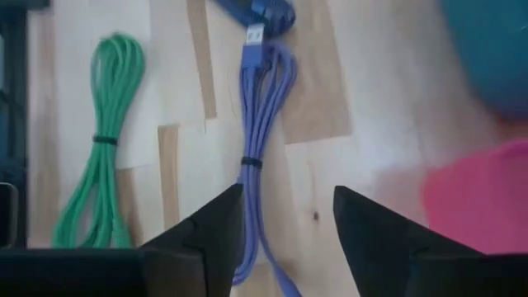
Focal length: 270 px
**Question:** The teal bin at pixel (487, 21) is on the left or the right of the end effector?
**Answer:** Right, that's it.

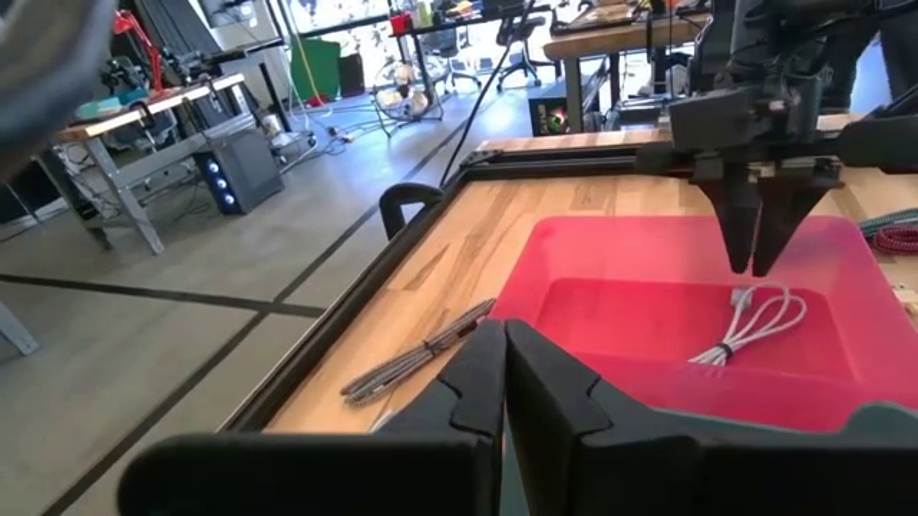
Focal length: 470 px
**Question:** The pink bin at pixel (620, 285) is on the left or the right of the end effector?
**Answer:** Right, that's it.

